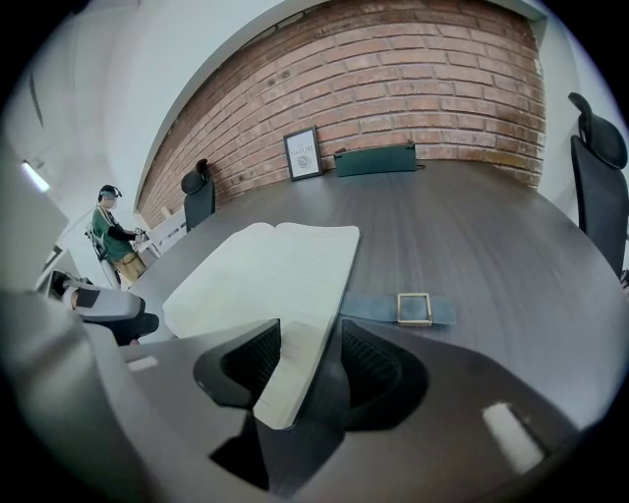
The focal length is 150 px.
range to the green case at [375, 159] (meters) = 0.371
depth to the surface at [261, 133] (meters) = 0.562
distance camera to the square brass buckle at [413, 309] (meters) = 0.099
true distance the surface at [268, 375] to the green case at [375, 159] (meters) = 0.497
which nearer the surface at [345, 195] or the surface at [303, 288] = surface at [303, 288]
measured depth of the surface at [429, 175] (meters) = 0.301
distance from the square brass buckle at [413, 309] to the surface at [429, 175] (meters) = 0.387
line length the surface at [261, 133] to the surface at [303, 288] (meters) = 0.748
